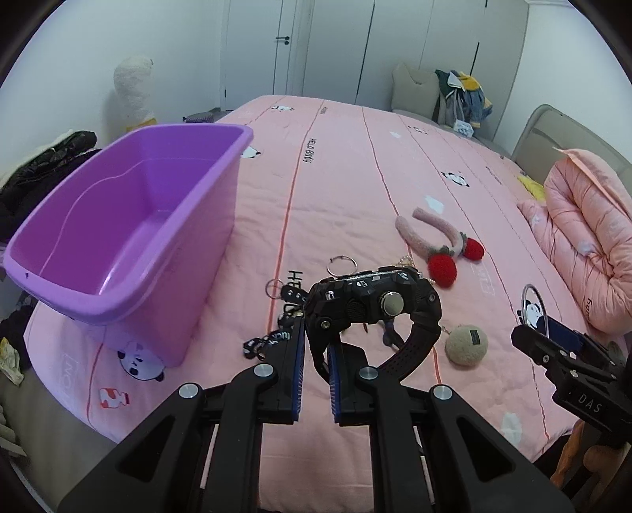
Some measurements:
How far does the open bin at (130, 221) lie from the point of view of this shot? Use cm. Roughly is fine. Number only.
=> 36
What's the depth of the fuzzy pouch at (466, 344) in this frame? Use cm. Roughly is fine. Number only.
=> 29
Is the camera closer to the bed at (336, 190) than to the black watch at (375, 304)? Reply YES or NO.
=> NO
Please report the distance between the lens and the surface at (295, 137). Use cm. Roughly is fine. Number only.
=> 77
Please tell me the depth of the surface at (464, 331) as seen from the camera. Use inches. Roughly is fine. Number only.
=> 12
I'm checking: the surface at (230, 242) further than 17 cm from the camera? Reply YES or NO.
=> YES
